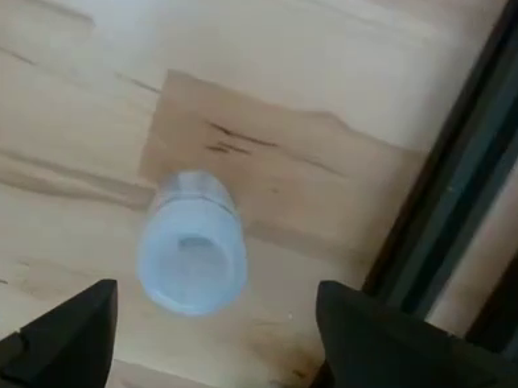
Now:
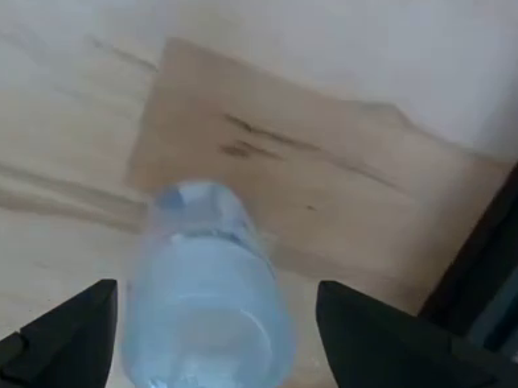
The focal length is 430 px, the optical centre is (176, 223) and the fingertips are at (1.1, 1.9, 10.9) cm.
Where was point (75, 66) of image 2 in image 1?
[103, 91]
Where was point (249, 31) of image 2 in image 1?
[225, 63]
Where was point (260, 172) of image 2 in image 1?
[237, 164]
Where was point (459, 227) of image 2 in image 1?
[391, 205]
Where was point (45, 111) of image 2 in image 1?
[81, 123]
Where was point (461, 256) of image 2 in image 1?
[394, 228]
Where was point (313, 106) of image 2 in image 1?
[274, 115]
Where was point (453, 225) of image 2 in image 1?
[387, 203]
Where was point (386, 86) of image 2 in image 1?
[326, 99]
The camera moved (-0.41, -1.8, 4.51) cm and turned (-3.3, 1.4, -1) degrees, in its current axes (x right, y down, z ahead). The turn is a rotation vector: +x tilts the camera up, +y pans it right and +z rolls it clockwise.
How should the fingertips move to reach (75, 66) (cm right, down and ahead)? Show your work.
In image 1: (103, 91)
Lens distortion: small
Without the rotation = (103, 91) rotated by (3.3, -1.4, 1) degrees = (93, 61)
Shift in x = 93 - 75 = 18 px
Pixels from centre = 93 - 176 = -83 px
Depth = (focal length · move right - pixels from centre · move ahead) / shift = (430 · (-0.41) - (-83) · 4.51) / 18 = (-176.3 - (-374.33)) / 18 = 198.03 / 18 = 11.0 cm
Right of the camera = (x - centre x) · depth / focal length = (75 - 176) · 11.0 / 430 = -2.6 cm
Down from the camera = (y - centre y) · depth / focal length = (66 - 223) · 11.0 / 430 = -4.0 cm
From the fingertips = (right, down, depth) - fingertips = (-2.6, -4.0, 11.0) - (1.1, 1.9, 10.9) = (-3.7, -5.9, 0.1) cm
Is that point where the fingertips would close? no
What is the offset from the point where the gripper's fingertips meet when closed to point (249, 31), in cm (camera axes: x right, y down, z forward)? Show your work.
In image 1: (225, 63)
Lens distortion: small
Without the rotation = (225, 63) rotated by (3.3, -1.4, 1) degrees = (218, 35)
Shift in x = 218 - 249 = -31 px
Pixels from centre = 218 - 176 = 42 px
Depth = (focal length · move right - pixels from centre · move ahead) / shift = (430 · (-0.41) - 42 · 4.51) / (-31) = (-176.3 - 189.42) / (-31) = -365.72 / (-31) = 11.8 cm
Right of the camera = (x - centre x) · depth / focal length = (249 - 176) · 11.8 / 430 = 2.0 cm
Down from the camera = (y - centre y) · depth / focal length = (31 - 223) · 11.8 / 430 = -5.3 cm
From the fingertips = (right, down, depth) - fingertips = (2.0, -5.3, 11.8) - (1.1, 1.9, 10.9) = (0.9, -7.2, 0.9) cm
Is that point where the fingertips would close? no
